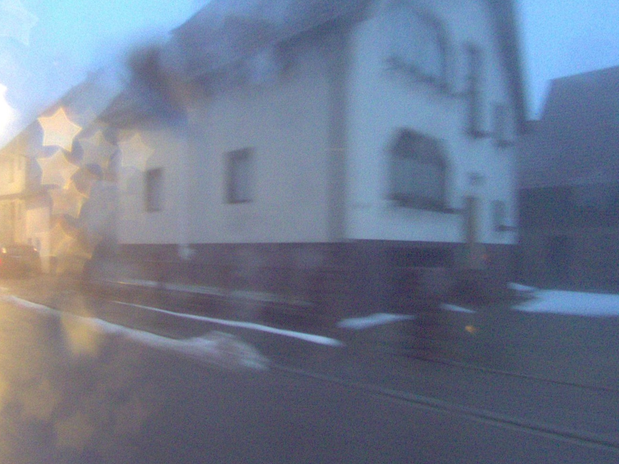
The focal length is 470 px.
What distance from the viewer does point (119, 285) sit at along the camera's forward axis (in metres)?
12.1

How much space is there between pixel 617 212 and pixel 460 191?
305 inches

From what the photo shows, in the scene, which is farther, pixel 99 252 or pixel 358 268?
pixel 99 252

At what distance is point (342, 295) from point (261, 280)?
363cm

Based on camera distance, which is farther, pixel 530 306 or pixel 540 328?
pixel 530 306

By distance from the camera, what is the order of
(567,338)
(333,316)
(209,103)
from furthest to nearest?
(567,338)
(333,316)
(209,103)

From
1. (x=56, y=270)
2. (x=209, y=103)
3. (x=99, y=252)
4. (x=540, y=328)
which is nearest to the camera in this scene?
(x=209, y=103)

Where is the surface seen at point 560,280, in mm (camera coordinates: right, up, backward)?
(9244, -1779, -18254)

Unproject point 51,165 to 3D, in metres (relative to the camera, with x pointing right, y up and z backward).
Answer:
(-14.33, 3.62, -25.45)

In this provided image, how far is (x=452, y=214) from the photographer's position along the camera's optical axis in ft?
39.9

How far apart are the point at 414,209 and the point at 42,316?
8733mm

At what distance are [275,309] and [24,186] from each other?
22.5 m

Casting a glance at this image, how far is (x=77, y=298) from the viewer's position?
13405 millimetres

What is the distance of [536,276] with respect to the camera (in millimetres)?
18686

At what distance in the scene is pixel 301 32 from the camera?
1.04 meters

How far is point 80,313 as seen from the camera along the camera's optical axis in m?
10.1

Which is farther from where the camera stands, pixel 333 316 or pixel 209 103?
pixel 333 316

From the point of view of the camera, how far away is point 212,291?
1060cm

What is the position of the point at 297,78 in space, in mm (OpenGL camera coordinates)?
(-36, 414, -1332)

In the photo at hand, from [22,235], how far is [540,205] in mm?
24871

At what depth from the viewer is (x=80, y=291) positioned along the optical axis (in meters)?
13.5

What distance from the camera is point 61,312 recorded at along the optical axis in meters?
10.5

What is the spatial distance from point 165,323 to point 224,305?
180 cm
